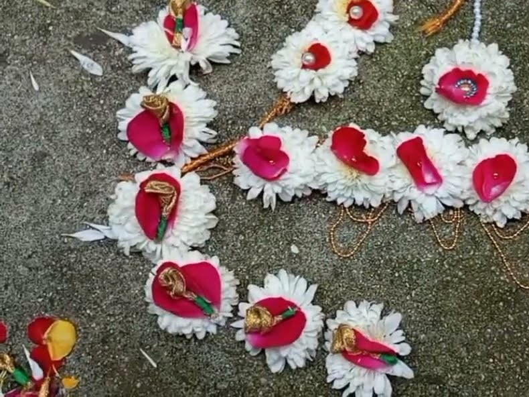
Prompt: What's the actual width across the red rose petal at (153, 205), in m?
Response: Best guess: 0.026 metres.

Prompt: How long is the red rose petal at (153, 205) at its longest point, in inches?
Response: 1.5 inches or so.

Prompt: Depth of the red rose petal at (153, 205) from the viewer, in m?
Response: It's 0.688 metres away.

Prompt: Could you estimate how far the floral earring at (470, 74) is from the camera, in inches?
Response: Close to 27.5 inches.

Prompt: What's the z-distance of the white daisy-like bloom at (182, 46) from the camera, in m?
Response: Depth: 0.707 metres.

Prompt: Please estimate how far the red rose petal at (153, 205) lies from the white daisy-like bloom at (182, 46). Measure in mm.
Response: Around 98 millimetres.

